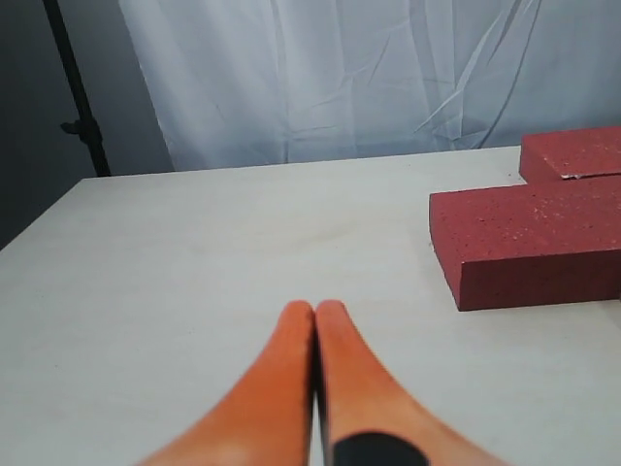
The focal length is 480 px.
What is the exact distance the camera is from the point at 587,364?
0.332 m

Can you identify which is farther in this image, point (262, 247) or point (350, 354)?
point (262, 247)

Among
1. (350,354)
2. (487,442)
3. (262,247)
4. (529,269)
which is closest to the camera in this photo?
(350,354)

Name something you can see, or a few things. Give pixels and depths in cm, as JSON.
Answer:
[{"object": "black stand", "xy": [76, 89], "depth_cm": 71.2}]

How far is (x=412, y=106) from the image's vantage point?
69.1 centimetres

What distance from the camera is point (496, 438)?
0.957ft

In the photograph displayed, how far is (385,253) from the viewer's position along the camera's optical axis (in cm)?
47.3

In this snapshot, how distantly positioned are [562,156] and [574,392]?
0.276m

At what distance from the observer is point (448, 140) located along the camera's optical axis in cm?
71.2

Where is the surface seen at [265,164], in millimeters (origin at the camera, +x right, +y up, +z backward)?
(-69, 73, -751)

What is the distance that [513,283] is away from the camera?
1.237ft

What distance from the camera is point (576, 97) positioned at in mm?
673

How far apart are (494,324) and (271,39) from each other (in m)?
0.473

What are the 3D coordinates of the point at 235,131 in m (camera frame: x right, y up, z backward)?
(-0.112, 0.121, -0.727)

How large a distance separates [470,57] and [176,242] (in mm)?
457

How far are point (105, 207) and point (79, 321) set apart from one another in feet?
0.785

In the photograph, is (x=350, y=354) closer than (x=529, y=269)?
Yes

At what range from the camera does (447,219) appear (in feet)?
1.386
